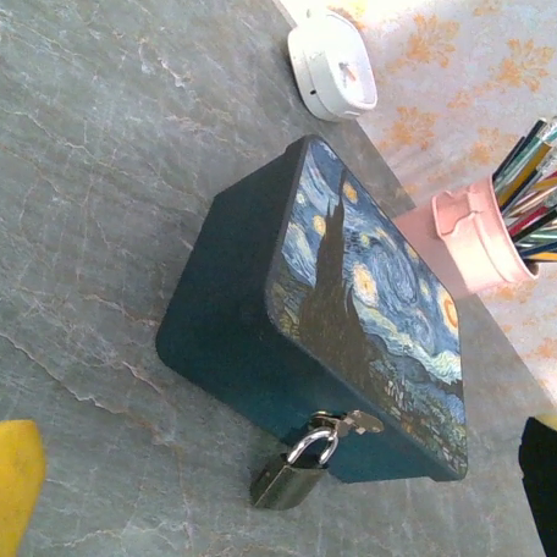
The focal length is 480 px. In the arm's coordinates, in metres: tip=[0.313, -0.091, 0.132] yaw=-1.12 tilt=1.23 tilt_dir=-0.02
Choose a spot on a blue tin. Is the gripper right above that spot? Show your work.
Blue tin: pixel (243, 325)
Where the gripper would land: (4, 489)
Offset right in the picture: about 0.049 m
Offset up in the picture: about 0.058 m
Picture right, in the arm's axes = (cos(yaw), sin(yaw)) = (cos(-1.12), sin(-1.12)) = (0.436, -0.900)
Picture up, in the arm's axes = (-sin(yaw), cos(yaw)) = (0.900, 0.436)
Move = offset right * picture right + offset up * picture up = 0.049 * (0.436, -0.900) + 0.058 * (0.900, 0.436) = (0.074, -0.019) m
New position = tip + move = (0.313, -0.091) + (0.074, -0.019) = (0.387, -0.110) m
Length of the move = sqrt(0.074^2 + (-0.019)^2) = 0.076 m
Lined up (within 0.02 m)? 0.076 >= 0.02, so no
